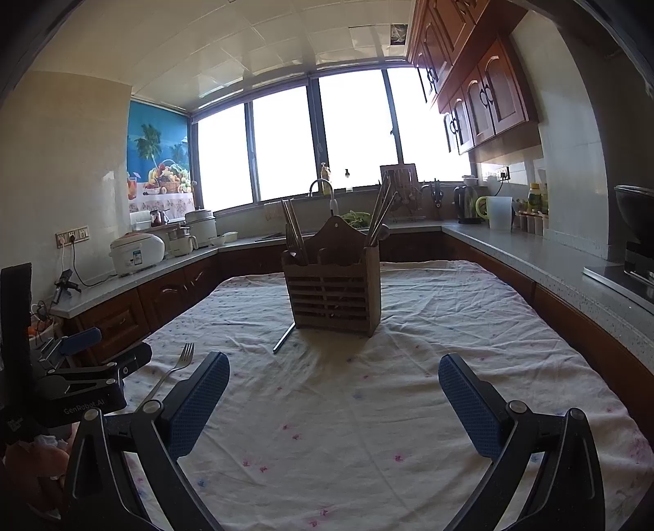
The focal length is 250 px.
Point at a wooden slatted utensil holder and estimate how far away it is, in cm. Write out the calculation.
Position in the image: (334, 292)
Edge pixels: (329, 218), (333, 329)
Apparent span = sqrt((333 - 329)**2 + (329 - 218)**2) = 111 px
True span ~ 19.0 cm
Depth = focal length * true span / apparent span = 250 * 19.0 / 111 = 42.8 cm
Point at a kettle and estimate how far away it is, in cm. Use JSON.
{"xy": [466, 196], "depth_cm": 126.4}
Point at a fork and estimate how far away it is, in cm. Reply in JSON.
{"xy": [184, 360], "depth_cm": 35.4}
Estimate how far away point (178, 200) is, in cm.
198.8
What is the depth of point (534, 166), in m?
0.916
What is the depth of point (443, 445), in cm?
17.1
